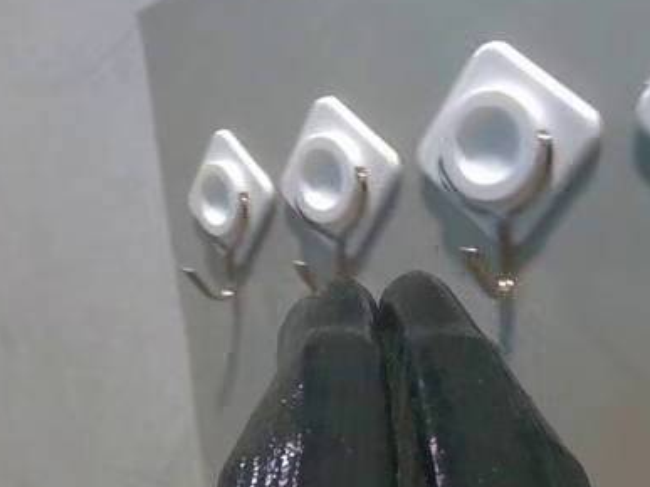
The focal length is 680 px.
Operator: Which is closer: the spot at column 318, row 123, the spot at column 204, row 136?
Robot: the spot at column 318, row 123
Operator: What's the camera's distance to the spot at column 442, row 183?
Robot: about 18.4 cm
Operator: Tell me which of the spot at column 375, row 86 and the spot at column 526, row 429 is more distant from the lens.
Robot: the spot at column 375, row 86
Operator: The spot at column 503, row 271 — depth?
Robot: about 18.0 cm
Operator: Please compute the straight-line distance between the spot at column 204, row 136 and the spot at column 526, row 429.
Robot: about 22.1 cm
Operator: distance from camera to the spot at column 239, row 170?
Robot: about 24.6 cm
